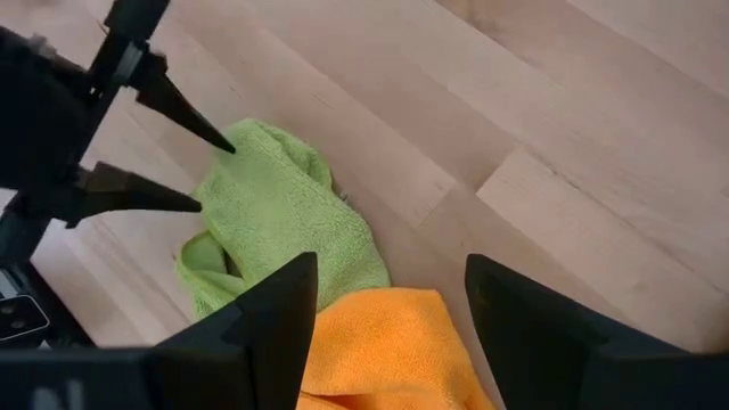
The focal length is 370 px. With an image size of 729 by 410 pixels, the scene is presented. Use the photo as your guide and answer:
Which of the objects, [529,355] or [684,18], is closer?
[529,355]

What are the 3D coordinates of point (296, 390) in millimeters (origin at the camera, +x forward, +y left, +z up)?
(84, 16, -42)

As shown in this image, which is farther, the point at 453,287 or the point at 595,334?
the point at 453,287

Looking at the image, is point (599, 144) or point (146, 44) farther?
point (599, 144)

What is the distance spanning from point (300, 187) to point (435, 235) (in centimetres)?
10.6

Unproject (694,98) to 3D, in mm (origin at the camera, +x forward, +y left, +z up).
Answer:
(235, -210, 68)

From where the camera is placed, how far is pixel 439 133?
0.28 metres

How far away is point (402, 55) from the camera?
0.943ft

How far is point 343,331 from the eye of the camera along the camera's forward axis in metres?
0.25

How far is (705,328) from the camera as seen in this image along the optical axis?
0.23 metres

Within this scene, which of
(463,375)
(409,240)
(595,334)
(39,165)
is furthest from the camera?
(409,240)

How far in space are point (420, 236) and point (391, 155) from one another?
0.07 metres

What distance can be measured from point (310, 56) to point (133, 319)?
287 millimetres

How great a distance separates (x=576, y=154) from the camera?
0.25 m

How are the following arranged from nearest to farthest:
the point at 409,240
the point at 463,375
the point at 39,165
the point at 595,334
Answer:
the point at 595,334 < the point at 39,165 < the point at 463,375 < the point at 409,240

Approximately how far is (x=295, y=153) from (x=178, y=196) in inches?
3.56

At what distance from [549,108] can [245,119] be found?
241 mm

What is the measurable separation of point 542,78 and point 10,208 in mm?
343

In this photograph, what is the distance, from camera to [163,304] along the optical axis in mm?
332

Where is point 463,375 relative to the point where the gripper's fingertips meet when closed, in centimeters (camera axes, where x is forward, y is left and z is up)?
(12.8, -5.1, -9.1)

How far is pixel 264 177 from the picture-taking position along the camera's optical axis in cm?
28.9

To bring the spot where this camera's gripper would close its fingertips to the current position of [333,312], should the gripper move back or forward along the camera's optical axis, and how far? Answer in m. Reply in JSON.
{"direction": "forward", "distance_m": 0.144}

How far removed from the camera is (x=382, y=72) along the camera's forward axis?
0.955ft

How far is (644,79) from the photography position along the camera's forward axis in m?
0.24

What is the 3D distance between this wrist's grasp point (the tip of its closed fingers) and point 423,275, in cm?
17.1

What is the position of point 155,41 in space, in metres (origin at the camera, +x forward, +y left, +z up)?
(0.351, 0.202, 0.156)

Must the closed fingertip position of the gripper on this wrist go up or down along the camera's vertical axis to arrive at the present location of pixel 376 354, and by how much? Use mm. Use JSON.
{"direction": "down", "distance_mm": 78}
